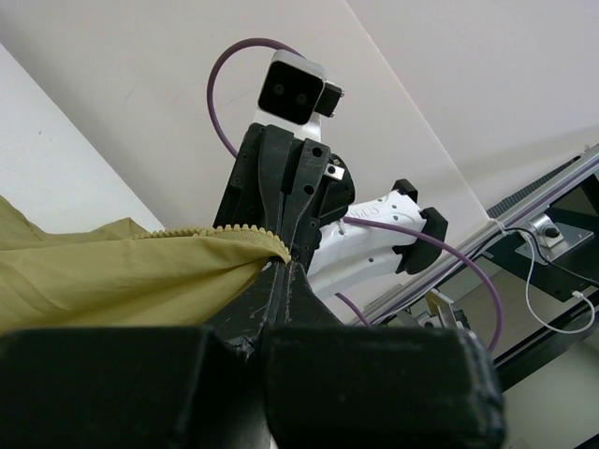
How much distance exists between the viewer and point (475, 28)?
68.9 centimetres

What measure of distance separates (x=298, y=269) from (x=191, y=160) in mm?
690

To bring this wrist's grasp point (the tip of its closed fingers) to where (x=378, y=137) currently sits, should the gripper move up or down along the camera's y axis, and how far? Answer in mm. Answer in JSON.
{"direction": "up", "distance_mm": 198}

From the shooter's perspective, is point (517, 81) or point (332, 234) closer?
point (332, 234)

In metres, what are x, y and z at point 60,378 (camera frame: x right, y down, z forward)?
(-0.021, 0.013, 0.031)

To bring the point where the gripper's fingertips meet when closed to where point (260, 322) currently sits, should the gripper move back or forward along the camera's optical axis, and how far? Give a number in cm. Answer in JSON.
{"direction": "back", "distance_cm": 6.6}

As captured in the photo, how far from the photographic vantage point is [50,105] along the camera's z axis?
0.671m

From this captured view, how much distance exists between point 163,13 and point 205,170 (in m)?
0.309

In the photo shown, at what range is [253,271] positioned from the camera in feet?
0.524

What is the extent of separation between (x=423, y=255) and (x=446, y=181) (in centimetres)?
29.3

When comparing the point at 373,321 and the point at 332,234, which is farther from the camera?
the point at 373,321

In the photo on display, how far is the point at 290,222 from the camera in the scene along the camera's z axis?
224 mm

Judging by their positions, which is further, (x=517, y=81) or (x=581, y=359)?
(x=581, y=359)

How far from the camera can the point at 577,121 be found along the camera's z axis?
71.7 centimetres

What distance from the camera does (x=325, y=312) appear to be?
0.090 metres

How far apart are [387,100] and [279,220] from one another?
585 mm

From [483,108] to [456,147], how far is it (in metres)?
0.088

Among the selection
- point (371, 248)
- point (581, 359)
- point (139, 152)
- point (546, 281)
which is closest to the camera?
point (371, 248)

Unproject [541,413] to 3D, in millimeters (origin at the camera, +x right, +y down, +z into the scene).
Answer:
(1648, 1268, 2476)

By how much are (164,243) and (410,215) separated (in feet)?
1.231

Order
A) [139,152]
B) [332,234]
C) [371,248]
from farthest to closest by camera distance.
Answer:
[139,152] → [371,248] → [332,234]

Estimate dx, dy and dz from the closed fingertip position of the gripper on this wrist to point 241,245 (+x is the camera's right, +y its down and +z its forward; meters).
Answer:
(-0.019, -0.009, 0.011)

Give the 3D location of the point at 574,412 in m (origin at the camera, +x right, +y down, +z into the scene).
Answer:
(1.824, 1.231, 2.418)

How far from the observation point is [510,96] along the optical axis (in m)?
0.713

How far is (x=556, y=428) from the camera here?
2.427m

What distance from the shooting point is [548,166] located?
0.740 m

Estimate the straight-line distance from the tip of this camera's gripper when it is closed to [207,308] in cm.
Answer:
3.9
